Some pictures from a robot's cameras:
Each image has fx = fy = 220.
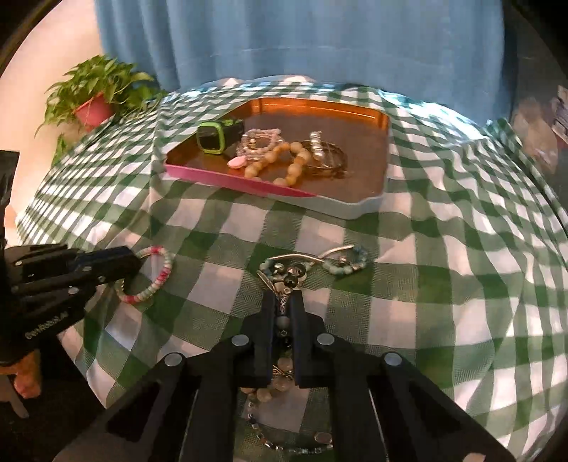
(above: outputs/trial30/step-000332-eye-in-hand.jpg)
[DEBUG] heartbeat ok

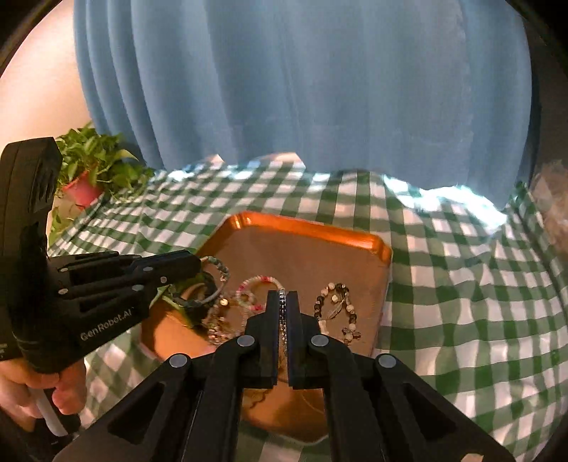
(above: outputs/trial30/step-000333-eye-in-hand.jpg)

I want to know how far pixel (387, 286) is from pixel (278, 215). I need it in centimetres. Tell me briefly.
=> Close to 19 cm.
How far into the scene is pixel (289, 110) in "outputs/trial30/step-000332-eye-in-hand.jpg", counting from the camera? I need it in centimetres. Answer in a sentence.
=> The camera is 33 cm from pixel (289, 110) in "outputs/trial30/step-000332-eye-in-hand.jpg".
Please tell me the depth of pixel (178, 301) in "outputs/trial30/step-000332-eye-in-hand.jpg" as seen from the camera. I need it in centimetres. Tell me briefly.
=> Roughly 13 cm from the viewpoint.
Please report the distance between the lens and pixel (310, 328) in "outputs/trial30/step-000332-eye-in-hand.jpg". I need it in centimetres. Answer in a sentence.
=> That's 8 cm.
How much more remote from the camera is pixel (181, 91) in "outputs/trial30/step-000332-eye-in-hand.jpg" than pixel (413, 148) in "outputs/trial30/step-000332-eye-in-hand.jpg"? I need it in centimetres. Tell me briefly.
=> 28 cm, approximately.
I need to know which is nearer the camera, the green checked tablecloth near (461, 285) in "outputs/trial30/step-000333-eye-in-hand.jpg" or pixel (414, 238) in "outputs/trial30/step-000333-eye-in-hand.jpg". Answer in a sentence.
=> The green checked tablecloth near (461, 285) in "outputs/trial30/step-000333-eye-in-hand.jpg" is closest.
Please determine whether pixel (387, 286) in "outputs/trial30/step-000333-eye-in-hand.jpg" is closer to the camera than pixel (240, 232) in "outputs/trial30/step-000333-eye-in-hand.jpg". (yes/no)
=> yes
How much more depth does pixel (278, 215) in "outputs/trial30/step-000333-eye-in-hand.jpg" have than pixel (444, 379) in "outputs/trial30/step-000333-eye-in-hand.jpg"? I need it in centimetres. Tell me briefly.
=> Estimated 19 cm.
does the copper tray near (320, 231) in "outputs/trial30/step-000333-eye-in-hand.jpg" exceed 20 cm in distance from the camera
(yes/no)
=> yes
